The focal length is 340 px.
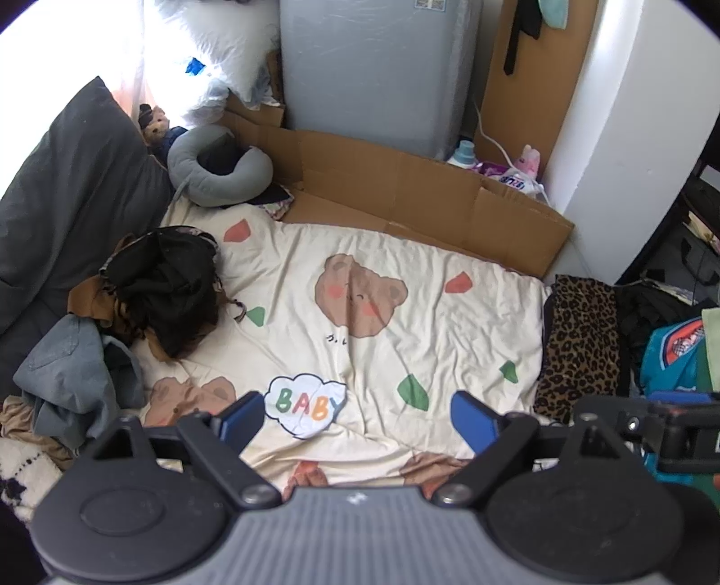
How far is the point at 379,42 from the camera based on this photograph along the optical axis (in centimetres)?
55.7

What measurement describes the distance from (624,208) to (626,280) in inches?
11.54

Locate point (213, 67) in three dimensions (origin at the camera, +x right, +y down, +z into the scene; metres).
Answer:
(-0.391, -0.661, 0.640)

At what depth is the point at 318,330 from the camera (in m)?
0.688

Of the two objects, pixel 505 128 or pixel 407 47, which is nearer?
pixel 407 47

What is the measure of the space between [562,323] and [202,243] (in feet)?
2.655

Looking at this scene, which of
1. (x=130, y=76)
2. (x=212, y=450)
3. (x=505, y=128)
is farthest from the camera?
(x=505, y=128)

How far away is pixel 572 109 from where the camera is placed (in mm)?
631

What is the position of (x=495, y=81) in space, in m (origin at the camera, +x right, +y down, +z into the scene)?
(0.379, -0.655, 0.709)

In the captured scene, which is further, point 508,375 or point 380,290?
point 380,290

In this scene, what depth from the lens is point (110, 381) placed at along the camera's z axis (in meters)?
0.488

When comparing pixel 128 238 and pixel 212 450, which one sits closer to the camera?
pixel 212 450

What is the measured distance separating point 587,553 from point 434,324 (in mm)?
673

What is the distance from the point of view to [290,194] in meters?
0.963

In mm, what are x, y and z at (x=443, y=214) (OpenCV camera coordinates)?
(211, -256, 804)

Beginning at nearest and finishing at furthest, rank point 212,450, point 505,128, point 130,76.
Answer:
1. point 212,450
2. point 130,76
3. point 505,128

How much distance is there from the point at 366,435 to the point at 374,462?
0.175ft

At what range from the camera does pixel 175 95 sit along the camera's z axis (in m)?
0.701

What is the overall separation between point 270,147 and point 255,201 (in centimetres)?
18.5

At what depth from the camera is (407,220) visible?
875mm

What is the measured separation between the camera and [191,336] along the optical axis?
62.6cm

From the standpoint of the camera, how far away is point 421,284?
75.8 centimetres

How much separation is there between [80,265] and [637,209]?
4.182 feet
